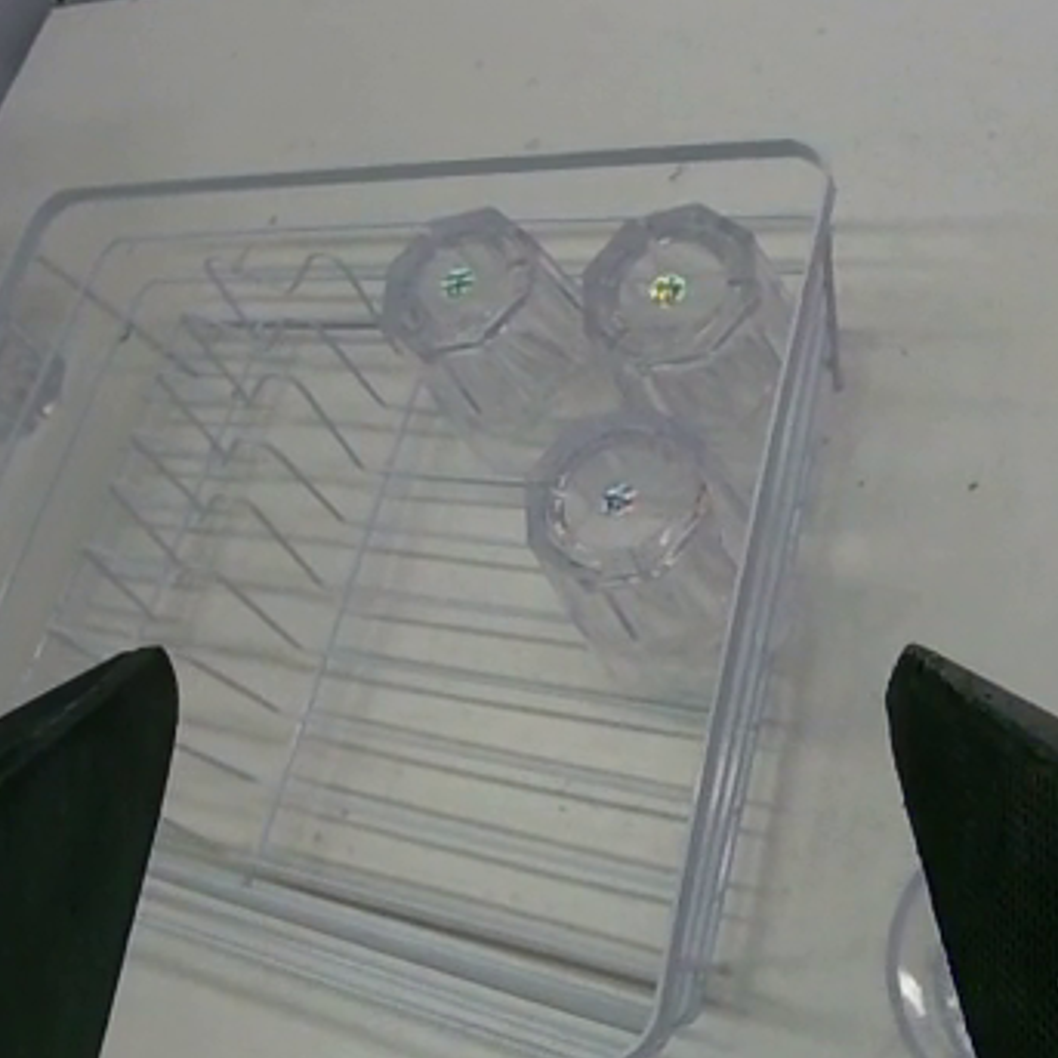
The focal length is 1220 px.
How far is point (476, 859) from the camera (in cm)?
47.7
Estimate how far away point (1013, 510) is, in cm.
45.0
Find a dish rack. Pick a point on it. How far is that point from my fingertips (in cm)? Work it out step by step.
Where the fingertips would meet: pixel (522, 637), depth ≈ 14.9 cm
Dish rack: pixel (430, 818), depth ≈ 49.3 cm
Ahead = object depth - fingertip depth = 49.3 - 14.9 = 34.4 cm
Right of the fingertips ≈ -4.1 cm
Down from the fingertips ≈ 11.5 cm
Straight-line distance = √(ahead² + right² + down²) = √(34.4² + (-4.1)² + 11.5²) = 36.5 cm
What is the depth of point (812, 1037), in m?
0.402
